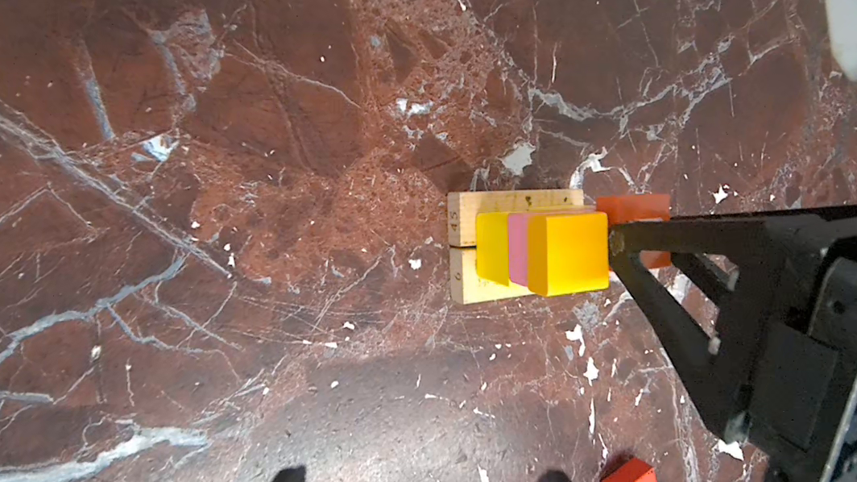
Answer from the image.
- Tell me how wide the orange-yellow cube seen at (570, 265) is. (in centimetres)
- 3 cm.
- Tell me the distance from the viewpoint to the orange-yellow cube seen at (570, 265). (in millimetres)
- 215 mm.
